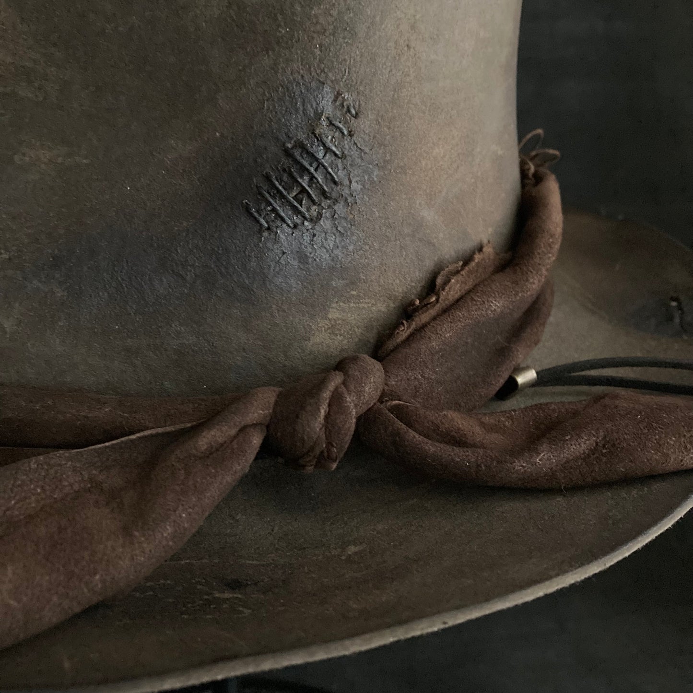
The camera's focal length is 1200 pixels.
Question: what is distance of the leather knot to the camera
Roughly is fine. Don't use digits.
Answer: twelve inches

